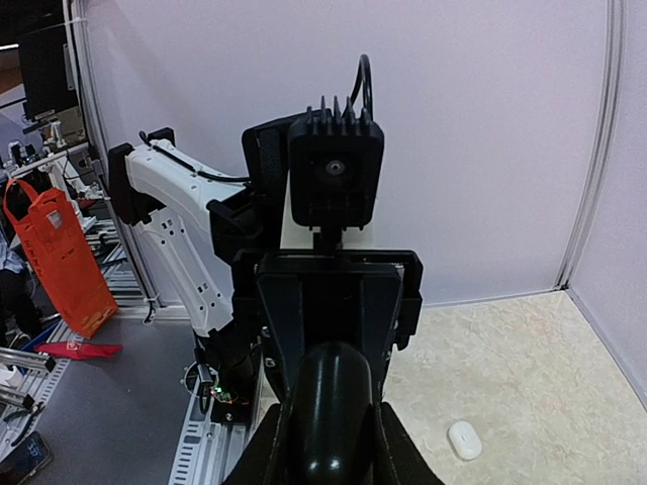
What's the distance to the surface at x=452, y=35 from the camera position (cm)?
Maybe 47.9 cm.
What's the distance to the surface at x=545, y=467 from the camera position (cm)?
Maybe 36.9 cm.
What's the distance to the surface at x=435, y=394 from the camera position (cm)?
Maybe 52.4 cm.
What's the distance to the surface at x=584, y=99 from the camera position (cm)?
Maybe 52.3 cm.
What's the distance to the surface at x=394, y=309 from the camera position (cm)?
Maybe 14.8 cm.
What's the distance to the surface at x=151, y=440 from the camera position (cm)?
Maybe 46.1 cm.
